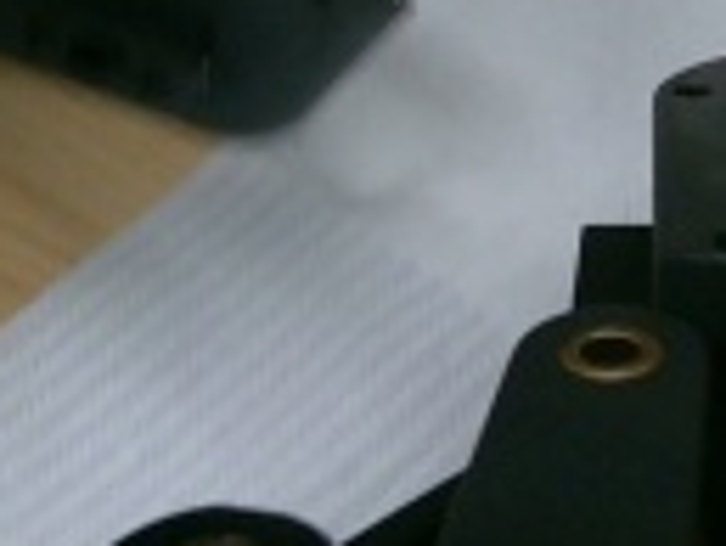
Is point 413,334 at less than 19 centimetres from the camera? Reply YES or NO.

YES

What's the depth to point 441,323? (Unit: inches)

Roughly 5.5 inches.

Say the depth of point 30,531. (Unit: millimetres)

The depth is 143 millimetres.

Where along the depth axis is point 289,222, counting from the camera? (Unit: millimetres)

Roughly 152 millimetres.

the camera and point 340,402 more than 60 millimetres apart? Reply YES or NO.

YES

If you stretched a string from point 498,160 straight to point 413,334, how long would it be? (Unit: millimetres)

I get 23 millimetres.

